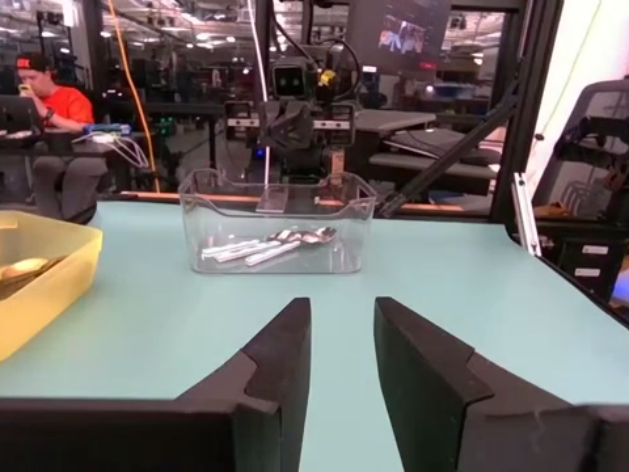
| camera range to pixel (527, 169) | 75cm |
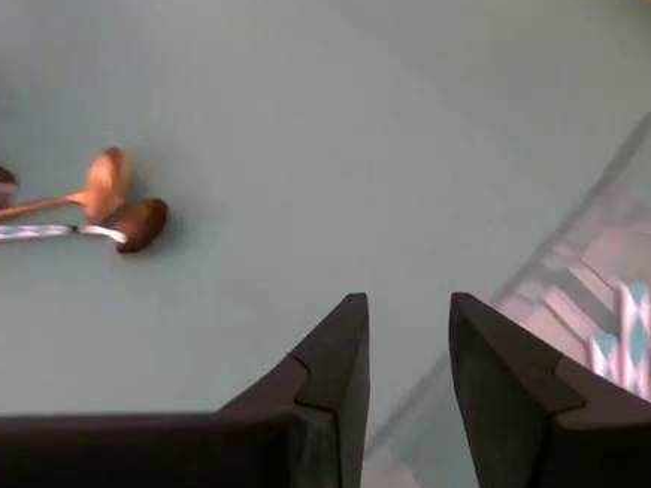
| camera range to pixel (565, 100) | 27cm |
